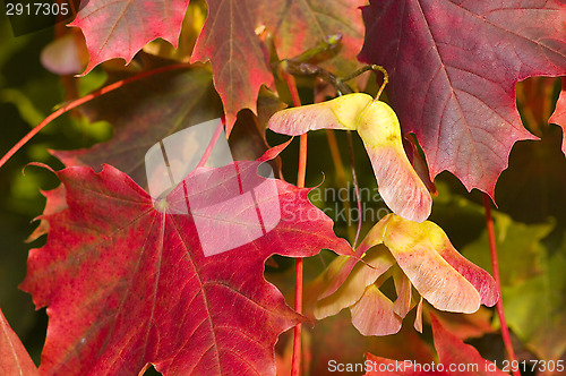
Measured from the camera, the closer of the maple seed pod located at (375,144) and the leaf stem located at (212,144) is the maple seed pod.
